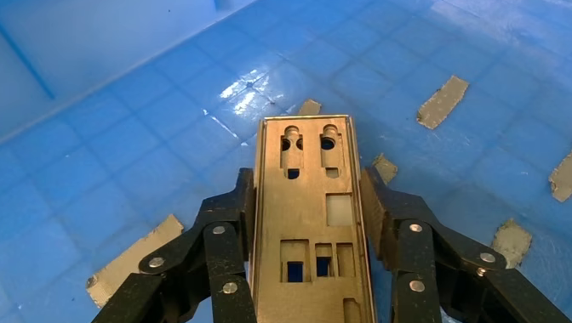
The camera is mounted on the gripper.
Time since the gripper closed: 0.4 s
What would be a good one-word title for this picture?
Gripped
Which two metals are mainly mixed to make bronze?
Copper and tin
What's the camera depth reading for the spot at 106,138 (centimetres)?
21.0
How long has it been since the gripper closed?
0.4 s
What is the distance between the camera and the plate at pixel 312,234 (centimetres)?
15.5
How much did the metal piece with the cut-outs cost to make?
The photo can't tell us that.
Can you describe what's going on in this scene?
Two dark gripper fingers are holding a rectangular, brassy-looking piece with several cut-outs in it. Below is a shiny blue surface with a faint grid pattern, where several small tan or dull gold pieces lie scattered.
